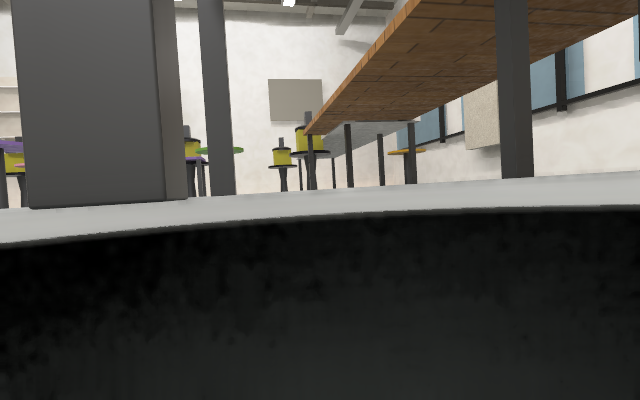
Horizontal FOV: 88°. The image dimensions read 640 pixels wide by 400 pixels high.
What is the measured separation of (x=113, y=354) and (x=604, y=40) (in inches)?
229.49

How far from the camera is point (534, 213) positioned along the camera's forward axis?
46.4cm

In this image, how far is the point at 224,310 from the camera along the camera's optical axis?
149 mm

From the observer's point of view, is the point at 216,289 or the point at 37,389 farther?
the point at 216,289

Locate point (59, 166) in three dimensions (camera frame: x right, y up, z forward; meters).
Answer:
(-0.121, 0.016, 0.155)

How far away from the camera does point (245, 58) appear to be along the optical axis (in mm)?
9632

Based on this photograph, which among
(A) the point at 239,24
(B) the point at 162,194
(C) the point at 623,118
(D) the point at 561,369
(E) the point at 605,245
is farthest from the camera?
(A) the point at 239,24

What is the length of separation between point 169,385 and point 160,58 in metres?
0.153

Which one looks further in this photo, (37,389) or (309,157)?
(309,157)

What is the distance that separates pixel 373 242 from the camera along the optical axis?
0.999 feet

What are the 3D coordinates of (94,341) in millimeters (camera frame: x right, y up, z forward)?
(-84, -53, 124)

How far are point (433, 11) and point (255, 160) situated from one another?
868.5cm

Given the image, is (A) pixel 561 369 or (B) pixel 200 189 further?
(B) pixel 200 189

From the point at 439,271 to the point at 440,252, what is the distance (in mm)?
55

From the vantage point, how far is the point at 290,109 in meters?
9.799

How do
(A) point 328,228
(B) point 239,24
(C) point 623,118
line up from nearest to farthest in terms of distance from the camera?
(A) point 328,228 → (C) point 623,118 → (B) point 239,24

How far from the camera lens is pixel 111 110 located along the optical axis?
158 mm

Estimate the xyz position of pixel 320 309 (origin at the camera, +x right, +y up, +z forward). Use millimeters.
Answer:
(0, -47, 143)

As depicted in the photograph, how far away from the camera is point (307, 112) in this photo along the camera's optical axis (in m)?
4.717

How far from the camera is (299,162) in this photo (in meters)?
7.357

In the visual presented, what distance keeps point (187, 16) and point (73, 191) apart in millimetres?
11085

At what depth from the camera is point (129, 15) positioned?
159 millimetres

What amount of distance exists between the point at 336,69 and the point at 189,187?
266.81 inches
